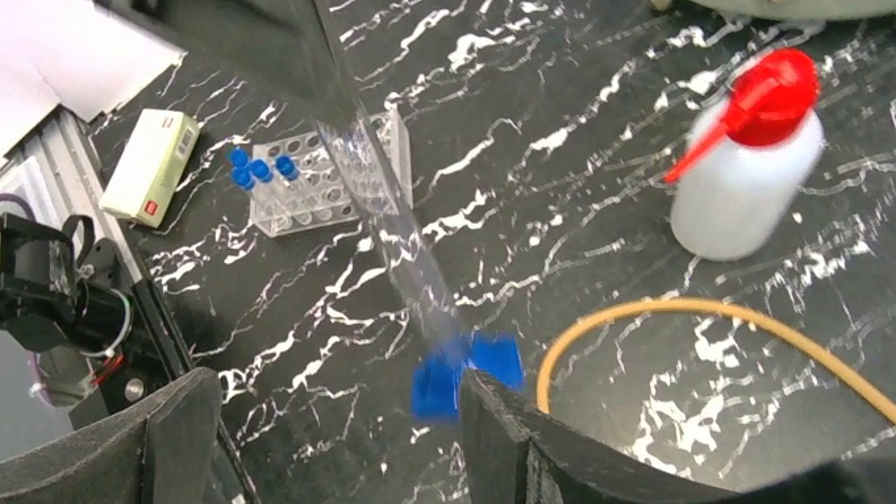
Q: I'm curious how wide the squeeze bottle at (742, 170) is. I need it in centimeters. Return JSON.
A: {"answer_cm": 6.1}
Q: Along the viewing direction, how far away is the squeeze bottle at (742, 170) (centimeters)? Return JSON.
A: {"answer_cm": 28.2}
